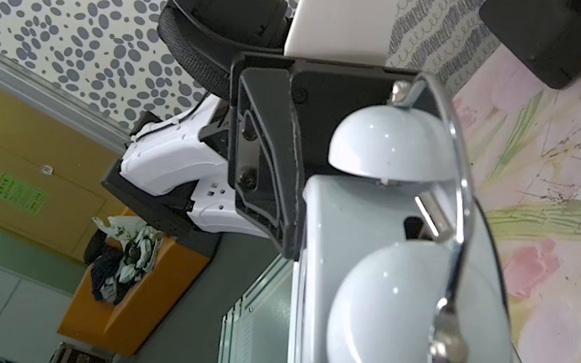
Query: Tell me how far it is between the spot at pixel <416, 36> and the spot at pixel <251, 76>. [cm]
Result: 56.6cm
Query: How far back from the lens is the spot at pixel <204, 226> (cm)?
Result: 52.1cm
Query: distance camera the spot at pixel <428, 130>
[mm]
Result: 109mm
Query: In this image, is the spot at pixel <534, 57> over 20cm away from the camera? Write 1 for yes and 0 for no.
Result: 1
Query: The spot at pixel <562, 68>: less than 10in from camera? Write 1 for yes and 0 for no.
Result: 0
